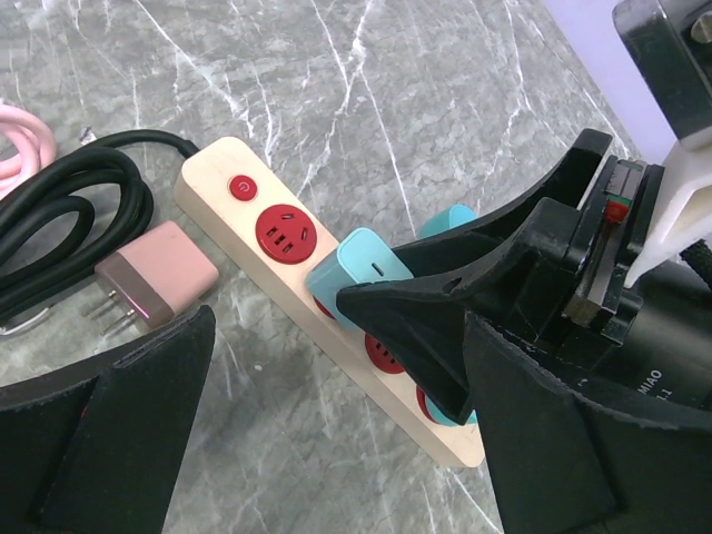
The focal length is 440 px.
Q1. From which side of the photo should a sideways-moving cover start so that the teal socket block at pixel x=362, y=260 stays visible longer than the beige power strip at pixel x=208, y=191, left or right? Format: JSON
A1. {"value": "left"}

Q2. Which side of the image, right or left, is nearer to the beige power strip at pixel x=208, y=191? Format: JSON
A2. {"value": "left"}

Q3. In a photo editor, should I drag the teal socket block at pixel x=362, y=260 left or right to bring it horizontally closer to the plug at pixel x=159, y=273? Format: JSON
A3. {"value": "left"}

